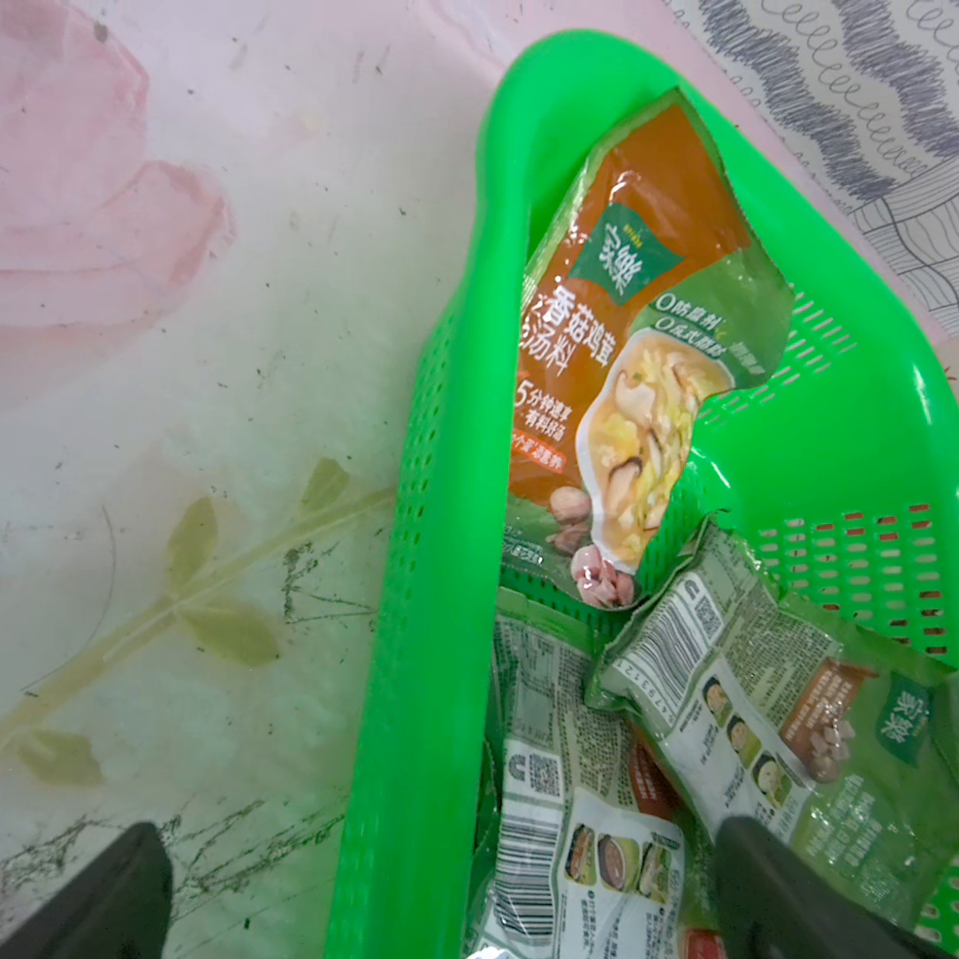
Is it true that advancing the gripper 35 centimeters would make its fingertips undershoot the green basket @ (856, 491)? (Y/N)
N.
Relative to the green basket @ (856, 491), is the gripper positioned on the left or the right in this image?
left
